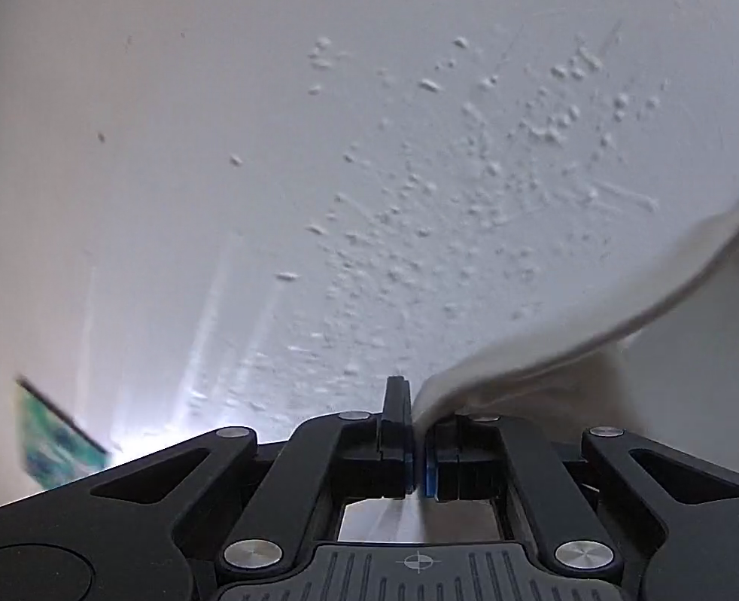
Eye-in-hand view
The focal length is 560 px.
Which of these two is further from the camera: the surface at (125, 89), the surface at (277, 504)?
the surface at (125, 89)

Can you tell if the surface at (479, 147) is closer to the camera than the surface at (323, 376)? Answer yes or no.
yes

Tell me: the surface at (19, 401) or the surface at (80, 225), which is nearer the camera?
the surface at (80, 225)

What distance is the surface at (135, 587) from the camera at in centimeters?
approx. 5.2 centimetres

